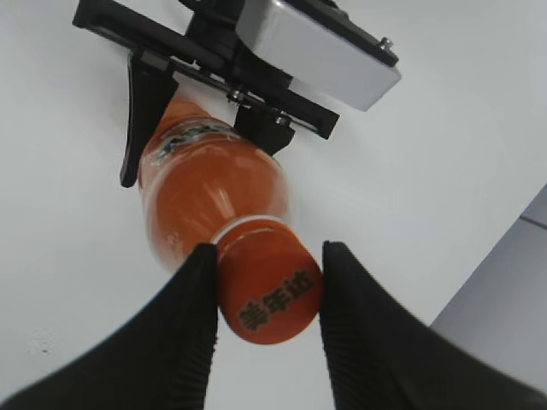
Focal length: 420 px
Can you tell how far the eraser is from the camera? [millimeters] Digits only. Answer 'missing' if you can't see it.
missing
Please report the distance between the lens and the bottle at (x=210, y=188). [millimeters] Digits only. Answer 'missing' if you can't see it.
144
Length of the straight line joining pixel (x=477, y=284) and pixel (x=321, y=280)? [millimeters] Digits only.
504
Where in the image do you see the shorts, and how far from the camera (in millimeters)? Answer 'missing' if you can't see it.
missing
